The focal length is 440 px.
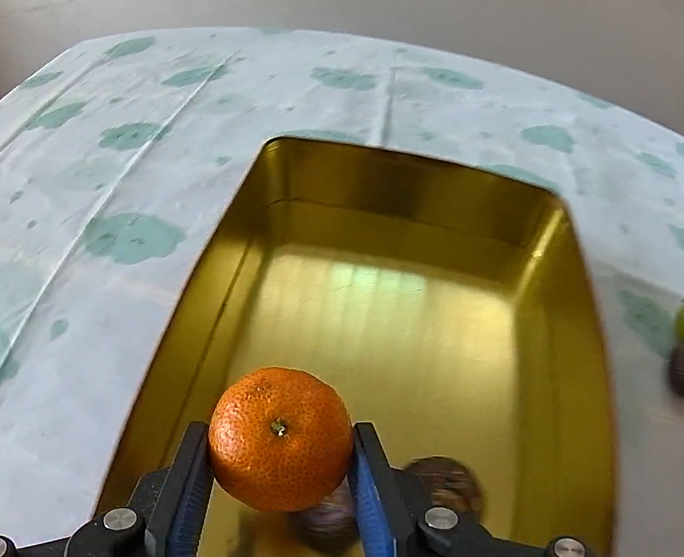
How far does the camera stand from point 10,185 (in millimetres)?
275

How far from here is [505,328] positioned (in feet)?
0.728

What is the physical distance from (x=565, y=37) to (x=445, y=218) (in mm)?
804

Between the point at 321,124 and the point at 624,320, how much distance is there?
0.849ft

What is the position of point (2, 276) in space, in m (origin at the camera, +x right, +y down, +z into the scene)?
(-0.208, -0.006, 0.216)

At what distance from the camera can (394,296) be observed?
0.228 m

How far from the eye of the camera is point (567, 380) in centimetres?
18.9

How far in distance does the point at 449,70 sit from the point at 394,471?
1.488 feet

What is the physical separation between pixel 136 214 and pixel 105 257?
38mm

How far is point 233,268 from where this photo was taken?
0.211m

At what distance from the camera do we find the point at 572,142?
0.370 meters

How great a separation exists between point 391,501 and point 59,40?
1.461 metres

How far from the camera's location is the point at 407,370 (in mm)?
201

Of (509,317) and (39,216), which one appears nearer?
(509,317)

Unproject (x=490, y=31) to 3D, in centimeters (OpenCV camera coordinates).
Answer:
(32.4, -51.8, 79.1)

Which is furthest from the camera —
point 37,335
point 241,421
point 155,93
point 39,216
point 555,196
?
point 155,93

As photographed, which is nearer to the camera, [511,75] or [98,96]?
[98,96]

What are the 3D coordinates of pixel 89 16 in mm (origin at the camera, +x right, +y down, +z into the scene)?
(-661, -756, 930)

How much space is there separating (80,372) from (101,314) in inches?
1.39

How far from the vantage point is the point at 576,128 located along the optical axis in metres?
0.393

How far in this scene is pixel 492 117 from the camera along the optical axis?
376 mm

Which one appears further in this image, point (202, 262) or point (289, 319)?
point (289, 319)

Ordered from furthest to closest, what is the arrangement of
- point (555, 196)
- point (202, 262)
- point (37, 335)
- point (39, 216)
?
1. point (39, 216)
2. point (555, 196)
3. point (37, 335)
4. point (202, 262)
